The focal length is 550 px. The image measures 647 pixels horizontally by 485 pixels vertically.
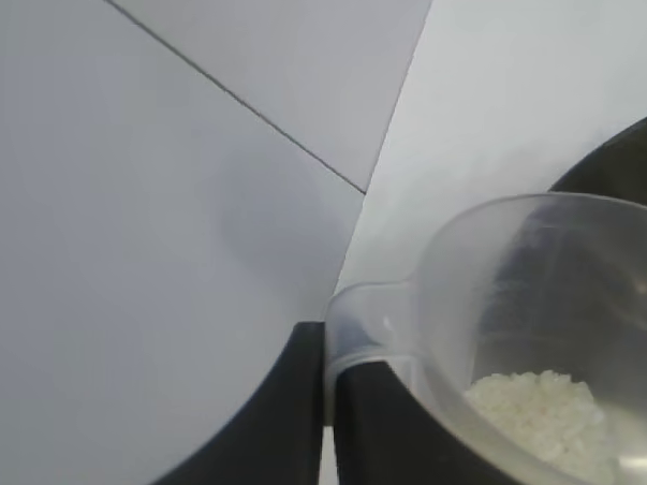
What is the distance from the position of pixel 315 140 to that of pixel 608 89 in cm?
21.6

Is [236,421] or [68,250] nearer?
[236,421]

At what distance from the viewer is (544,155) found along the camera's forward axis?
0.365 meters

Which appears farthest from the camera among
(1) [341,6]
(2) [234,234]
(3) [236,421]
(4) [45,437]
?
(1) [341,6]

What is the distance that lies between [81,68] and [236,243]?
0.490ft

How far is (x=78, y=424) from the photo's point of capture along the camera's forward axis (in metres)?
0.331

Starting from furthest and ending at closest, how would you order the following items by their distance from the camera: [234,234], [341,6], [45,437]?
[341,6] → [234,234] → [45,437]

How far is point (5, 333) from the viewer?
30.3 centimetres

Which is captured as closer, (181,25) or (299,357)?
(299,357)

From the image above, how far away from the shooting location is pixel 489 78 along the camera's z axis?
445 mm

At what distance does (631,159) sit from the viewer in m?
0.219

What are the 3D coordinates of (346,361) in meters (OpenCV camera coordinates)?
(0.004, 0.021, 0.100)

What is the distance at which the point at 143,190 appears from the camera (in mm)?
352

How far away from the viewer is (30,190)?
0.308 metres

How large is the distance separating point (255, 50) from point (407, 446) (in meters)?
0.389

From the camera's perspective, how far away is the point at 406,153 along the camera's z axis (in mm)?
483

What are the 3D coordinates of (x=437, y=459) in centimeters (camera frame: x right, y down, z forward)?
(1.4, 2.7, 7.0)

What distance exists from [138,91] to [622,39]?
0.313 metres

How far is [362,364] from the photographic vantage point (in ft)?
0.322

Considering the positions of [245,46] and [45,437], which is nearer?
[45,437]

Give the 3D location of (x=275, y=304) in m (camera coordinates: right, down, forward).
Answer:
(-0.037, 0.047, 0.429)

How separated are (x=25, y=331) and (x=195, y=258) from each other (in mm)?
110

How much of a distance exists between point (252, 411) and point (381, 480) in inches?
1.03
